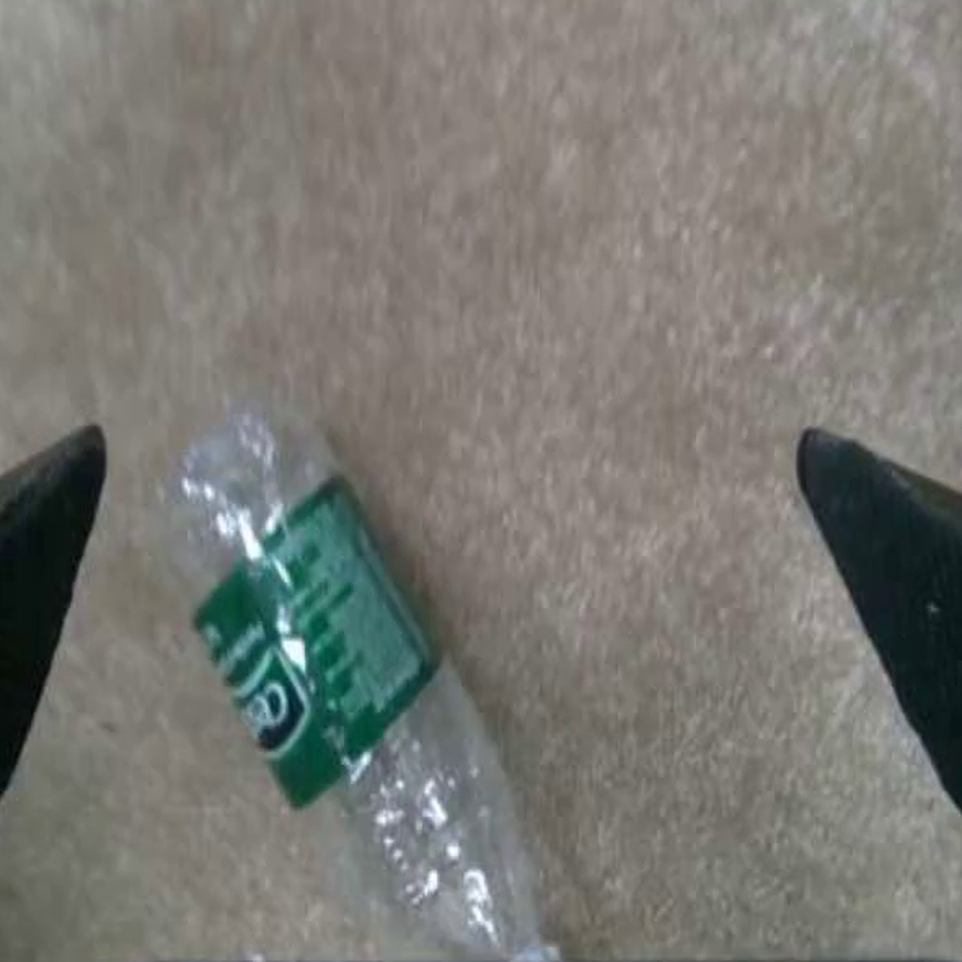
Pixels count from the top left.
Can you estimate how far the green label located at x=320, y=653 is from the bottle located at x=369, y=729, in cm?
Just about 2.8 cm.
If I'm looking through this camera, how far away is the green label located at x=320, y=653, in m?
0.292 m.
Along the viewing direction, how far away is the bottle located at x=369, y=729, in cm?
29.2 cm from the camera.
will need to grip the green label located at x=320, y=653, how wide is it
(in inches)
2.7 in wide.
